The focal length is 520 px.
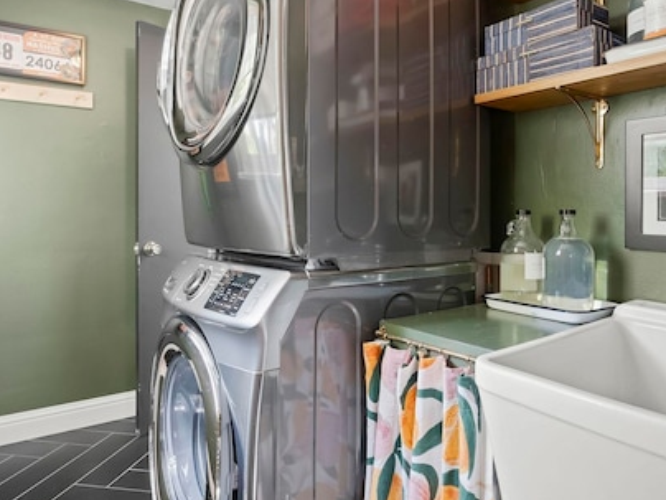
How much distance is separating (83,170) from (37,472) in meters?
1.61

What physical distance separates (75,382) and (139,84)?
5.76ft

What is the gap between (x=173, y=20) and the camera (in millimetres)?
1752

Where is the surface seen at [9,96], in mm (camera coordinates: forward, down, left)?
(2968, -844, 1752)

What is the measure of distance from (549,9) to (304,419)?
129 centimetres

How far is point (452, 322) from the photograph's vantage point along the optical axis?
4.62 ft

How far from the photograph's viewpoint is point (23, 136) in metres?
3.03

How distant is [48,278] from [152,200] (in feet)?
2.48

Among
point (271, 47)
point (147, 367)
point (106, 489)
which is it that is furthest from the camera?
point (147, 367)

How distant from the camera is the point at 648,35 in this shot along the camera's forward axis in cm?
119

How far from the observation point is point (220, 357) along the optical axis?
55.0 inches

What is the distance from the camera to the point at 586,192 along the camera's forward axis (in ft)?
5.06

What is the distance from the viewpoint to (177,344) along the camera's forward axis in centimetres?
157

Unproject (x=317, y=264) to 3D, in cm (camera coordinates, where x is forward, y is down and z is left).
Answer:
(137, 4, 4)

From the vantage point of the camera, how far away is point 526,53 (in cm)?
147

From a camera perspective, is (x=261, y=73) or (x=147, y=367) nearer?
(x=261, y=73)

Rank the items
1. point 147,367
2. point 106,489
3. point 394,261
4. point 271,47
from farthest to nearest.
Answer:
point 147,367, point 106,489, point 394,261, point 271,47

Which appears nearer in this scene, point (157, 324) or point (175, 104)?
point (175, 104)

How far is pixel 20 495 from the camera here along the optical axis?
2509 mm

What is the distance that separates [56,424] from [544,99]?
10.1 feet

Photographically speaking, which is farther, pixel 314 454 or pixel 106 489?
pixel 106 489

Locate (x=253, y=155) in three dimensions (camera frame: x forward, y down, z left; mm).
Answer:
(1397, -252, 208)

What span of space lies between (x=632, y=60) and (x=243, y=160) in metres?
1.03
